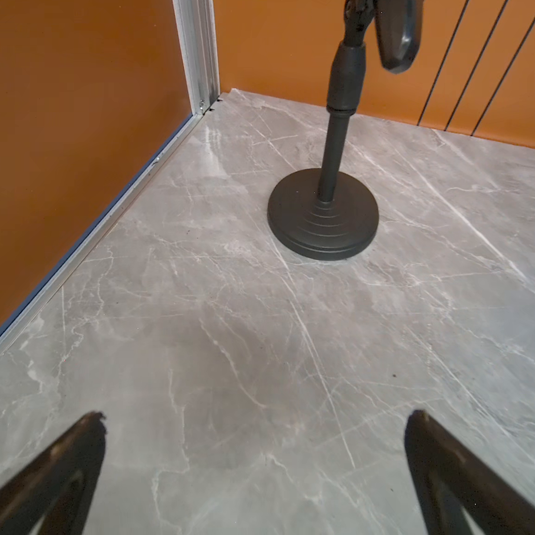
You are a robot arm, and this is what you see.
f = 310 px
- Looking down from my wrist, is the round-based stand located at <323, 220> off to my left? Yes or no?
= no
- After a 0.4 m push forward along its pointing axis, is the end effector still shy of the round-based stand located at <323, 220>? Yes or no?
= no
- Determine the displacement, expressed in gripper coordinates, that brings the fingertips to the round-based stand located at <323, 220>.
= right: 0.063 m, down: 0.021 m, forward: 0.216 m
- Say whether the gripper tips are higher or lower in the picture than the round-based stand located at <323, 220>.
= lower
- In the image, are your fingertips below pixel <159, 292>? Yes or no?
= yes
